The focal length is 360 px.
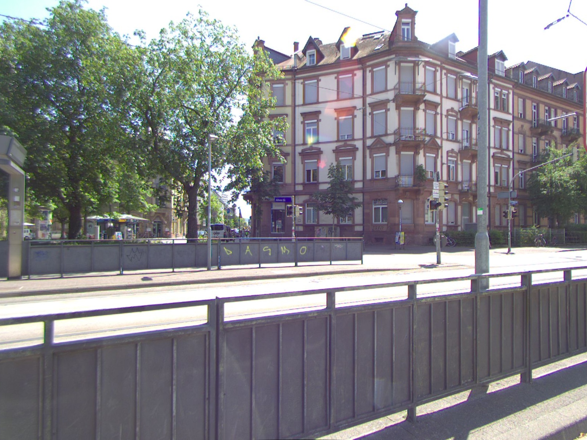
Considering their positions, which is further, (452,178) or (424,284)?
(452,178)

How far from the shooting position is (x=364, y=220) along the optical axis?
31457 millimetres

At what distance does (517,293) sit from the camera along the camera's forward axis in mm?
7972

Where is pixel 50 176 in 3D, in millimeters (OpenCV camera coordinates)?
(-11333, -1962, 17162)

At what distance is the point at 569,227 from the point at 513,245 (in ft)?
62.6

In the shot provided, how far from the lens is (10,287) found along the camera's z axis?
7.87 metres

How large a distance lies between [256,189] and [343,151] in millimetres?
8580

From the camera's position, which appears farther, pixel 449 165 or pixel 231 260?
pixel 449 165

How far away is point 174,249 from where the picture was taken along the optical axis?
1114 cm

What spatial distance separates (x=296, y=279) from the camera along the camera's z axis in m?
10.0

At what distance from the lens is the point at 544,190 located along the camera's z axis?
1286 inches

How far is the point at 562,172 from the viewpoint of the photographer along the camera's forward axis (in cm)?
3237

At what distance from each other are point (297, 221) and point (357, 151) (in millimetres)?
8282

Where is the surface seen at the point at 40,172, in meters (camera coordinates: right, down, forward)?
(-12.19, -2.18, 17.74)

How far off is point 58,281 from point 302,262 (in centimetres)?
737

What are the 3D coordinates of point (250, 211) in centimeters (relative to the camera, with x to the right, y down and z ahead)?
(-428, -79, 3617)

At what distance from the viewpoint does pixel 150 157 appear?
18.5 metres

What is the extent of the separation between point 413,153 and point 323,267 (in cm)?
2165

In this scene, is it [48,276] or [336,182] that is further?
[336,182]

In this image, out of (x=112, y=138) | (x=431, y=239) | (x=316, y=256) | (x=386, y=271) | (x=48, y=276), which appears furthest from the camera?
(x=112, y=138)

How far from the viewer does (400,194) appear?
98.2 ft

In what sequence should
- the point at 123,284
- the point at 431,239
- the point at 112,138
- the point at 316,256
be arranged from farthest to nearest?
the point at 112,138
the point at 431,239
the point at 316,256
the point at 123,284

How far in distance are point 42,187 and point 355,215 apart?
74.5 ft
